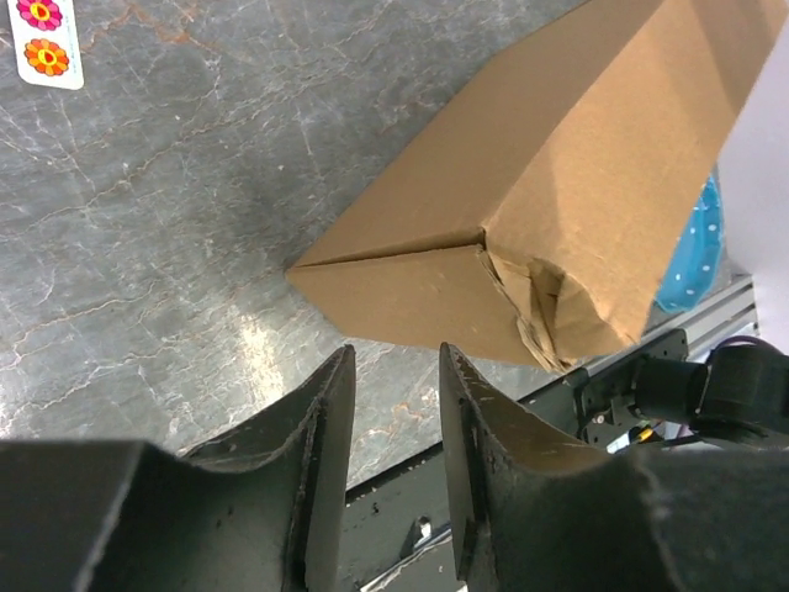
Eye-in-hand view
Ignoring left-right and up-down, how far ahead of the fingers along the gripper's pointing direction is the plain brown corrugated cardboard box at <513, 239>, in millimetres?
~24 mm
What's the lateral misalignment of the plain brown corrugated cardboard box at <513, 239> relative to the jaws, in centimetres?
right 3.5 cm
